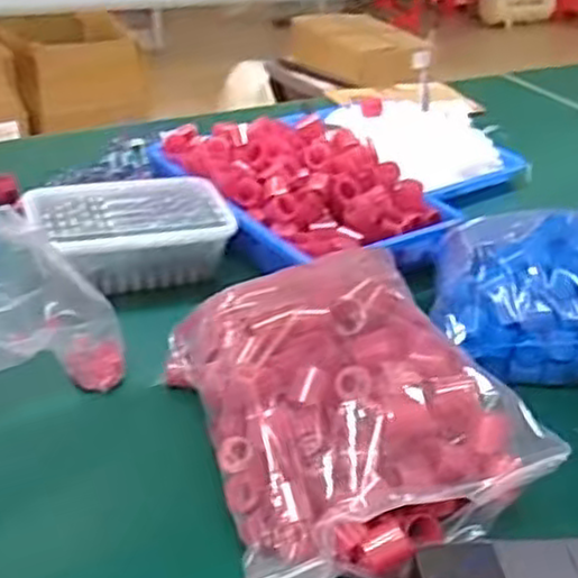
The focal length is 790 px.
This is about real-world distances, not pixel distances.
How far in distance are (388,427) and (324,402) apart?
0.05m

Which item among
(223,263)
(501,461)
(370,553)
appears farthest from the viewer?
(223,263)

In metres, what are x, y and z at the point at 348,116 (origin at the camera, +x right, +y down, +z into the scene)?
(0.105, -0.288, 1.381)

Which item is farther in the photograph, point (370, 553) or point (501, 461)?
point (501, 461)

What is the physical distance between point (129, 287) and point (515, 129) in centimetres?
105.0

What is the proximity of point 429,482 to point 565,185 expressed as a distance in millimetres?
1015

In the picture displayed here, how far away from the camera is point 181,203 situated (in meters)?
0.94

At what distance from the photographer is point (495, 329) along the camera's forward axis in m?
0.77

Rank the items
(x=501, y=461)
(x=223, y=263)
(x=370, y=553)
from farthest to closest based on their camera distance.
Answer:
(x=223, y=263) → (x=501, y=461) → (x=370, y=553)

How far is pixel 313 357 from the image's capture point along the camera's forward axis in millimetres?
619

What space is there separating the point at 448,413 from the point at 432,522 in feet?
0.28

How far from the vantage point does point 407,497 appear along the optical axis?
54.1cm

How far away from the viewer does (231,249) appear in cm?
94.2

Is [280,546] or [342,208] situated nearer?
[280,546]

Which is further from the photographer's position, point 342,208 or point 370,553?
point 342,208

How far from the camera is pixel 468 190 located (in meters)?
1.28

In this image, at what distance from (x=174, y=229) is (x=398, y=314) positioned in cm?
32.4

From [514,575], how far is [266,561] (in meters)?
0.17

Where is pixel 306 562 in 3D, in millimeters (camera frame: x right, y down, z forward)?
(13, 191, 532)

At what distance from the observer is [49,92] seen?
2695 millimetres

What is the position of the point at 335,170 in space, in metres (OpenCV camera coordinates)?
(0.060, -0.144, 1.001)

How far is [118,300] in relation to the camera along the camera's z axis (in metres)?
0.90

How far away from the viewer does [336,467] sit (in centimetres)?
55.1
